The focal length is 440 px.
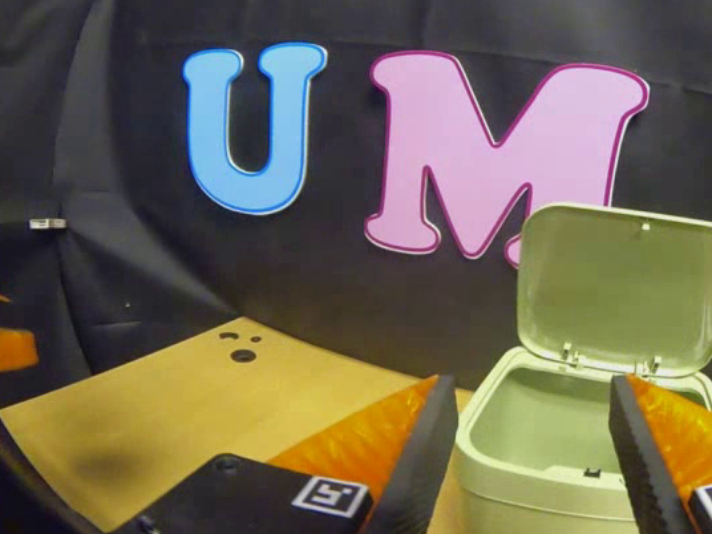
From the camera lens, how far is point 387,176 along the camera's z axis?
0.564 m

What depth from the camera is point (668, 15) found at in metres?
0.291

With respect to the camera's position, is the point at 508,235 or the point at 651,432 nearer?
the point at 651,432

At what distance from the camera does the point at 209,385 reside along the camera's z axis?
730mm

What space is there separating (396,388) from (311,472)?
2.206 ft

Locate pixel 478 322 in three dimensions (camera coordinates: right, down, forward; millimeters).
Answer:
(176, 94, 605)

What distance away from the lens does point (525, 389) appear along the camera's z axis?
0.398 meters

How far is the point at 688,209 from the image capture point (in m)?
0.371

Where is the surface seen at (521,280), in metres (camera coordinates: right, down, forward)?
(0.142, 0.016, 0.348)

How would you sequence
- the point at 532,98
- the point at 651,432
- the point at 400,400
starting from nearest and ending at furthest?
the point at 651,432 → the point at 400,400 → the point at 532,98

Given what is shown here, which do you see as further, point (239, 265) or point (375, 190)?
point (239, 265)

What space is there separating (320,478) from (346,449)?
2.3cm

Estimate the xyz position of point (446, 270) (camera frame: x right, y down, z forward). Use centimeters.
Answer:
(12.7, 0.5, 58.6)

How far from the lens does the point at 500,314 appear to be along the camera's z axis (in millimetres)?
578

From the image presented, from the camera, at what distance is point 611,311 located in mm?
314

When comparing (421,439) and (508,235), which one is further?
(508,235)

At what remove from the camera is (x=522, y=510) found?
0.254m

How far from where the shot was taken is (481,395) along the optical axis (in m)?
0.319

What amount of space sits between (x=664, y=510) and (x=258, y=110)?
68.6cm

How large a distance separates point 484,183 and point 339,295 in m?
0.345

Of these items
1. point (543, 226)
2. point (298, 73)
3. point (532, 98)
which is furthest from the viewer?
point (298, 73)

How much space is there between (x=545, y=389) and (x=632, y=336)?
0.116m

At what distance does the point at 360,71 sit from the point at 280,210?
28.4 centimetres
